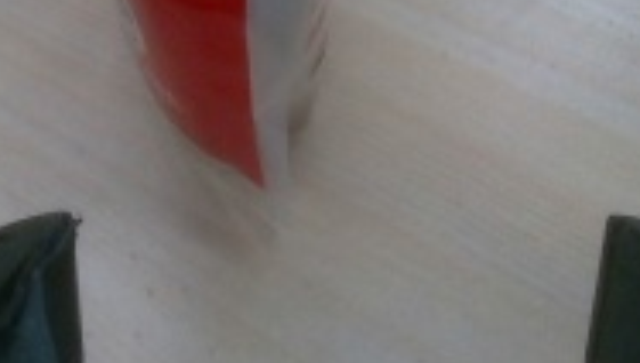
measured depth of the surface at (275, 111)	143 millimeters
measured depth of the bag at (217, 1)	119 millimeters
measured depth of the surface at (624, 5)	206 millimeters
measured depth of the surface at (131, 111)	181 millimeters
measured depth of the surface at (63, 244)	89 millimeters
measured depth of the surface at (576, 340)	147 millimeters
